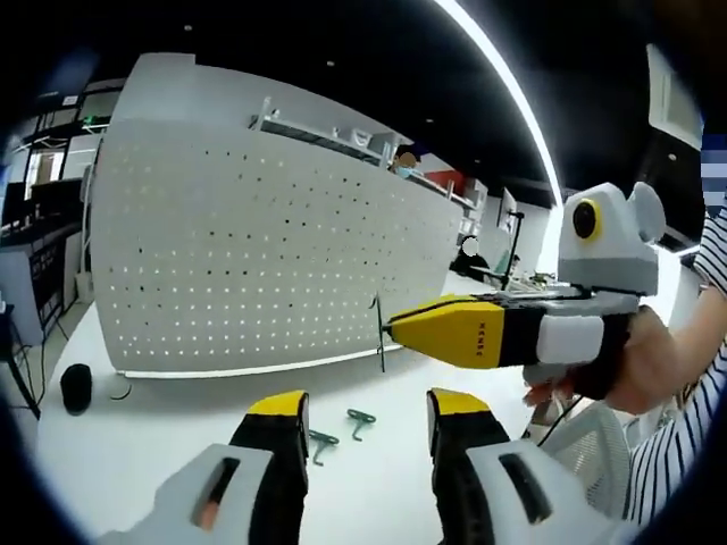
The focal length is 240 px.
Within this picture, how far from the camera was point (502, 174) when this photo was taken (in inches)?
145.63

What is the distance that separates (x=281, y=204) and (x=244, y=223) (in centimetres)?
5.6

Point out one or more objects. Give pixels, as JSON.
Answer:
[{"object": "thin hook", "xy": [381, 332]}]

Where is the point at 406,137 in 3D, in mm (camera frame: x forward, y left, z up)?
(3284, -636, 2237)

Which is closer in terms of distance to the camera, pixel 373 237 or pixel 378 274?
pixel 373 237

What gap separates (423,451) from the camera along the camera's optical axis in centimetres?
27.4

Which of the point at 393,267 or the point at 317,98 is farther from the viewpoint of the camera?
the point at 317,98

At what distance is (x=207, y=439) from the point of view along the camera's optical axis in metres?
0.201

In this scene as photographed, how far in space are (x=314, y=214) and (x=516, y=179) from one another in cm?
487.8

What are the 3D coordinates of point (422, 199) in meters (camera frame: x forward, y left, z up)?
(0.454, -0.113, 0.161)

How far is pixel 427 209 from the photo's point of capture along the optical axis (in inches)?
18.60

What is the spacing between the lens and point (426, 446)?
0.284 m

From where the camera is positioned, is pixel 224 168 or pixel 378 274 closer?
pixel 224 168

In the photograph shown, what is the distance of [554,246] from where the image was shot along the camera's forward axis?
368.5 centimetres

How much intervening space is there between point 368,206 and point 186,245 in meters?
0.284

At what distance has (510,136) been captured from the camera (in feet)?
8.244

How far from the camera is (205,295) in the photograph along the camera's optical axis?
0.277m

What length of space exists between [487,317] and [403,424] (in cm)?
32.3
